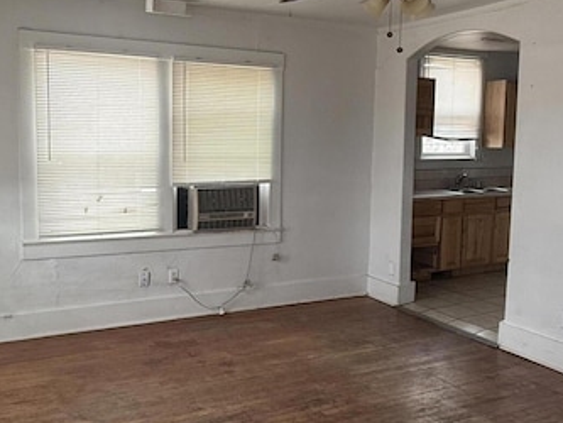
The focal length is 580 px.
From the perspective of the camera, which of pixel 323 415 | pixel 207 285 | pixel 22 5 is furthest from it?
pixel 207 285

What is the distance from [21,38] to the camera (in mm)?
3866

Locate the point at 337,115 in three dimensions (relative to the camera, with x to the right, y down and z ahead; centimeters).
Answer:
(50, -87, 523)

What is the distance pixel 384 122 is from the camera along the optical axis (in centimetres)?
532

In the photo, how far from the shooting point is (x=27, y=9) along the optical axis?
3881mm

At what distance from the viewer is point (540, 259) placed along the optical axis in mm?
4052

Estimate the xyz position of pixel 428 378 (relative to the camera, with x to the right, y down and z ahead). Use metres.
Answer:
(0.92, 1.04, 3.73)

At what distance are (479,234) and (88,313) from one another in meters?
4.10

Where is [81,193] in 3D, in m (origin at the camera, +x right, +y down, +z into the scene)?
(-1.48, -0.13, 4.21)

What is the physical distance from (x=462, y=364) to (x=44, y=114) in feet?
11.0

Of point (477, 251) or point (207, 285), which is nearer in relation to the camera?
point (207, 285)

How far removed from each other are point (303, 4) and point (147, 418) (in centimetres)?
308

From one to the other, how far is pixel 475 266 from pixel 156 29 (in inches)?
168

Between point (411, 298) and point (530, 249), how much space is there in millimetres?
1471

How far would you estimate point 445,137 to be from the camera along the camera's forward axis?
22.1 ft

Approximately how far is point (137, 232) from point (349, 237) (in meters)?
2.00

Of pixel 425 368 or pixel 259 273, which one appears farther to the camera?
pixel 259 273

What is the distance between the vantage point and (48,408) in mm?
3138

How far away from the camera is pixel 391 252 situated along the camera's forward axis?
5.32 meters

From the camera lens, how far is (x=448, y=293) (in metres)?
5.73

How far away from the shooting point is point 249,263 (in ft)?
16.3

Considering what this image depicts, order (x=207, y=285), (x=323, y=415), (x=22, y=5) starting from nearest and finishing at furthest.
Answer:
(x=323, y=415) < (x=22, y=5) < (x=207, y=285)
